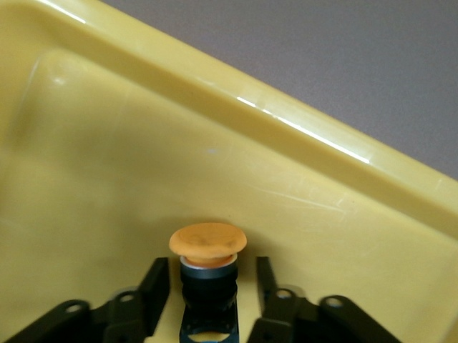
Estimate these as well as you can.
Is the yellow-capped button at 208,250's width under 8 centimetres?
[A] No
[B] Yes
B
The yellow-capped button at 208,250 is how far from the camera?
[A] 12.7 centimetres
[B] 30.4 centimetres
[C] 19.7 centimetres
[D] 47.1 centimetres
A
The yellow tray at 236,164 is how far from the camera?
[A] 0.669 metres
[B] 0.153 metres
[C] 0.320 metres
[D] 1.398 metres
B
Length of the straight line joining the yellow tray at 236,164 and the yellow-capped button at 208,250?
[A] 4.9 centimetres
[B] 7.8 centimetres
A
